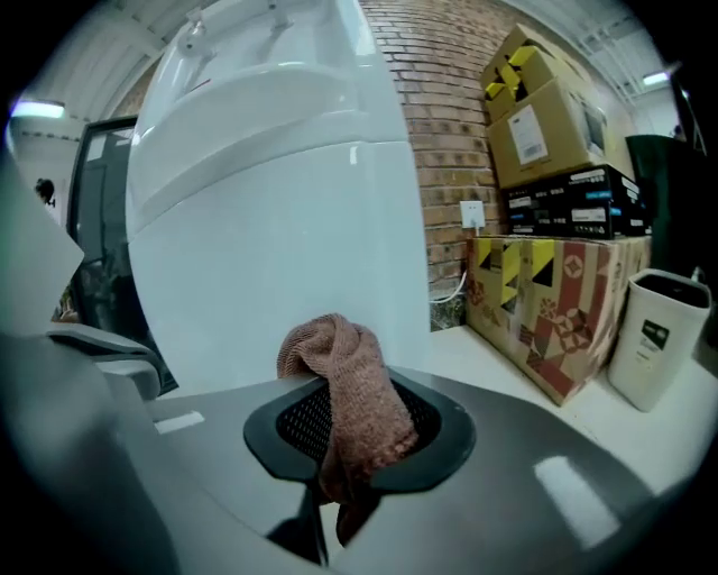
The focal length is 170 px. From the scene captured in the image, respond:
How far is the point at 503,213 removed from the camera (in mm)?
469

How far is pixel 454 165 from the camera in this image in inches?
17.42

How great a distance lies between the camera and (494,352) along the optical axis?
0.38 m

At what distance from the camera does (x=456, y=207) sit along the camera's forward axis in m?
0.47

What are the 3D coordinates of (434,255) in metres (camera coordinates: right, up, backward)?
(0.231, 0.087, -0.510)

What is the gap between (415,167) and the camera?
0.46 meters

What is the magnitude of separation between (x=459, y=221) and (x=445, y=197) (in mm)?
89

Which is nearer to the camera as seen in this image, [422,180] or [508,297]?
[508,297]

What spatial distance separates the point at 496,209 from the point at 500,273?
29.1 centimetres

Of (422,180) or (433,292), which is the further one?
(433,292)

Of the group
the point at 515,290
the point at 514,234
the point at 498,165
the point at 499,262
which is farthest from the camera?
the point at 514,234

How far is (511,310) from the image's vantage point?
0.32 metres

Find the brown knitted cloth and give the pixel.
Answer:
[341, 386]

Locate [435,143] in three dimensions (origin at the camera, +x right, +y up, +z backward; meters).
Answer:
(0.236, 0.446, -0.426)

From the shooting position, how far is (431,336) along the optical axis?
528 millimetres

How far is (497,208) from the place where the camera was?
0.47m

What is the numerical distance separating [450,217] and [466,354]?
41.2 centimetres

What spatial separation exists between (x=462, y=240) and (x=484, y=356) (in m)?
0.35
